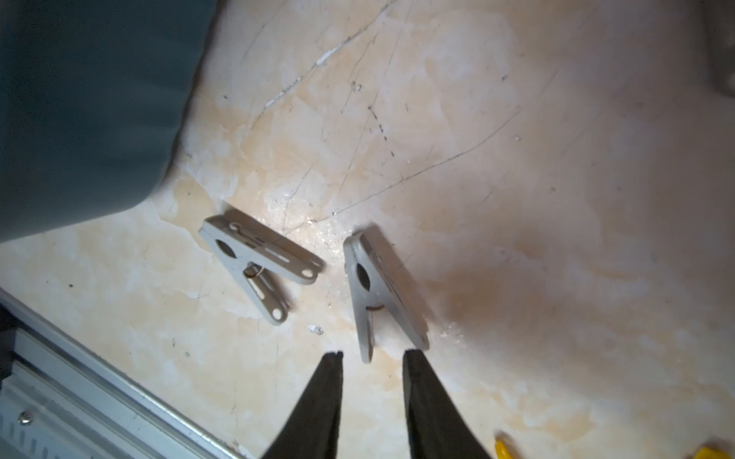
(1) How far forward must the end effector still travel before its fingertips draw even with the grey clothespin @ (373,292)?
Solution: 2.4 cm.
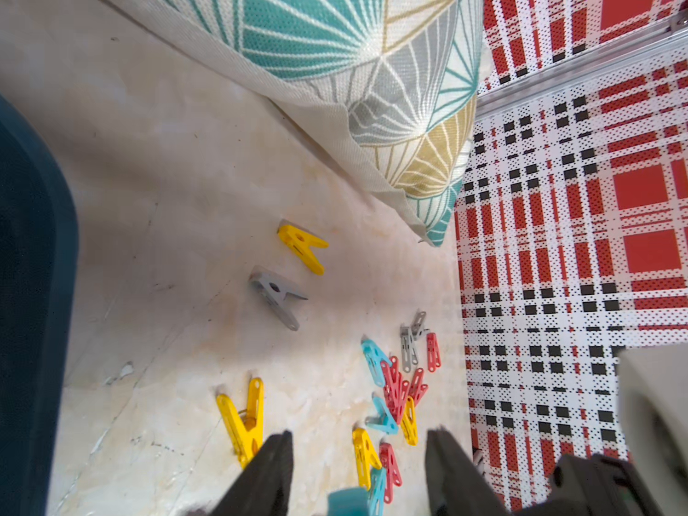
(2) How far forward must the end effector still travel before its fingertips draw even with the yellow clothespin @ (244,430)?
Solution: 7.6 cm.
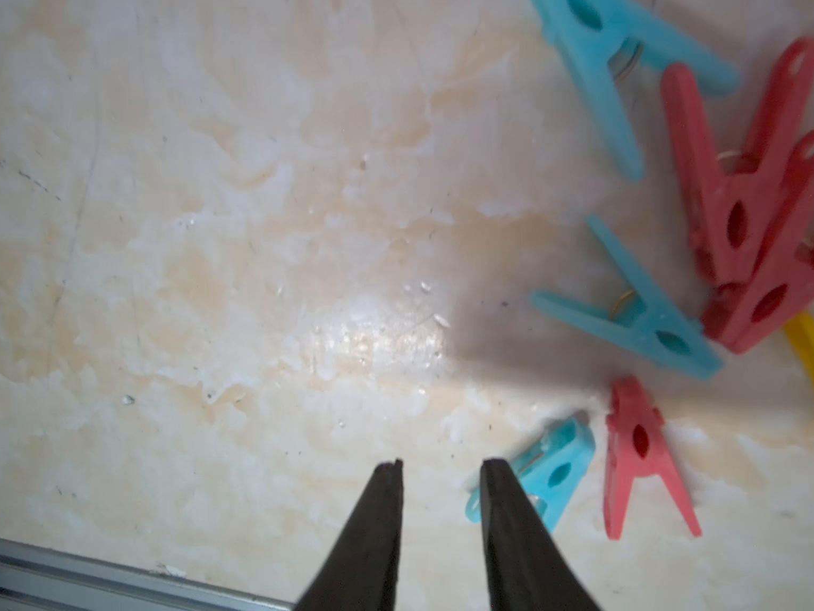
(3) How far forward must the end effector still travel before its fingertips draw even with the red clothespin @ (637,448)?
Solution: 2.2 cm.
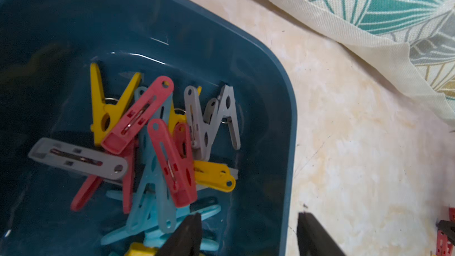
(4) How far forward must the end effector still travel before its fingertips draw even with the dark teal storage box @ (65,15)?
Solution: 5.4 cm.
